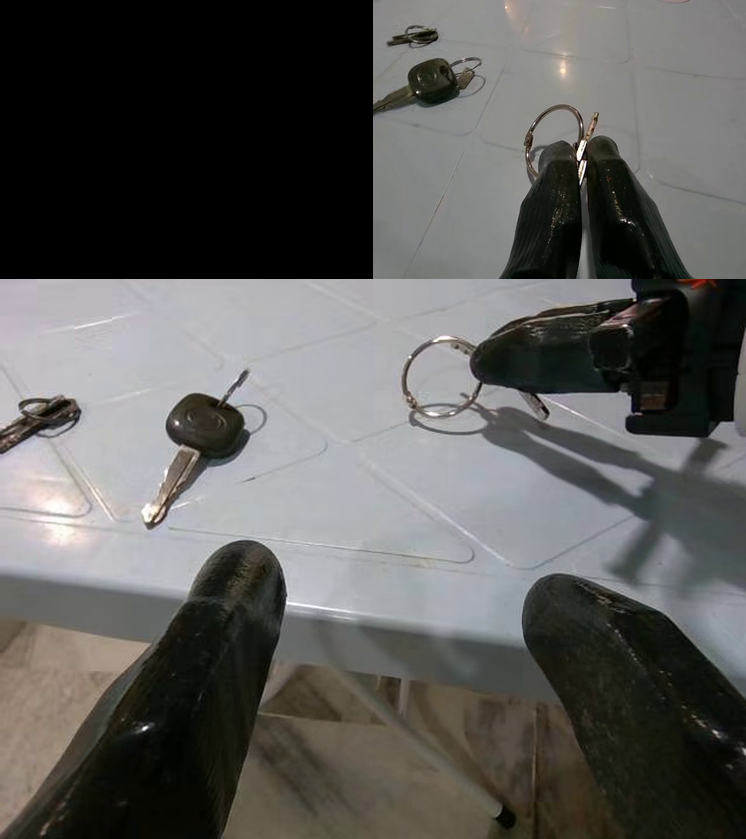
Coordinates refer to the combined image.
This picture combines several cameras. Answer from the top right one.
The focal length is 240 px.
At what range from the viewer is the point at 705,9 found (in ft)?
0.87

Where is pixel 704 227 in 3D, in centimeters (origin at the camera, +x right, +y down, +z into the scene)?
(6.9, 4.3, 11.2)

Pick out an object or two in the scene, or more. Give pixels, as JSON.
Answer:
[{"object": "small flat key", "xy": [587, 140]}, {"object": "round silver key ring", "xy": [548, 124]}]

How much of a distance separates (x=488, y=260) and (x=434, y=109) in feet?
0.39

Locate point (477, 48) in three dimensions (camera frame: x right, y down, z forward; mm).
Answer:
(-77, -85, 228)

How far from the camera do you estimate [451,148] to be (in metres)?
0.15

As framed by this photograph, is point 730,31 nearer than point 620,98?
No

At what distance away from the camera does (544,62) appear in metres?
0.21

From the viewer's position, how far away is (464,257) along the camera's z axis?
0.11 m

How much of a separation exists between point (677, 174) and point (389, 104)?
0.652 ft

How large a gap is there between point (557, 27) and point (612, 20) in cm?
5.9

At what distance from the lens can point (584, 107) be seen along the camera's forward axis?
0.17 m

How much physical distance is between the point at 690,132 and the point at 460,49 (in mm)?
210

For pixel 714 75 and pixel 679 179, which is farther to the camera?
pixel 714 75

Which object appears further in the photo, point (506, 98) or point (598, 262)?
point (506, 98)

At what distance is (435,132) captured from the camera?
0.16 meters

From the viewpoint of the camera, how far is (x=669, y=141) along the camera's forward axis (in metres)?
0.15

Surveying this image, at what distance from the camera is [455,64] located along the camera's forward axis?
0.21 m
